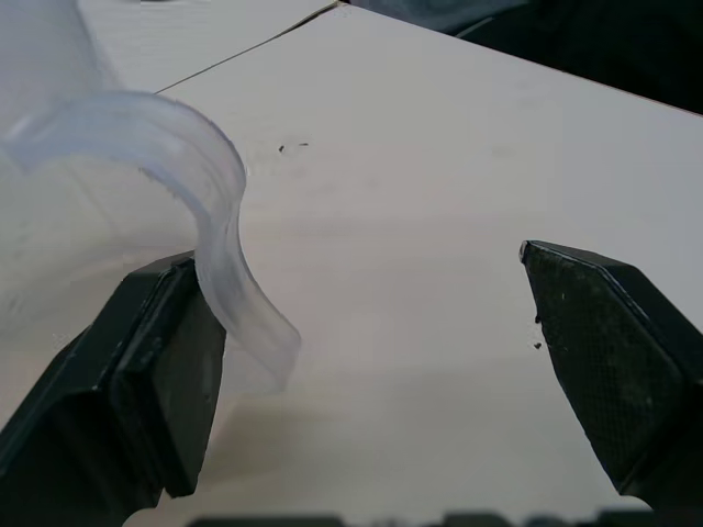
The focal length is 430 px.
Q: From where this photo was taken, how far away is the surface at (126, 455)?
A: The depth is 2.4 inches.
Q: what depth is the surface at (602, 337) at
A: Roughly 2.8 inches from the viewpoint.
Q: How far back from the lens is the surface at (645, 418)?
A: Its depth is about 2.4 inches.
Q: is the surface at (144, 280) closer than 4 inches to the camera
Return a boolean.
A: true
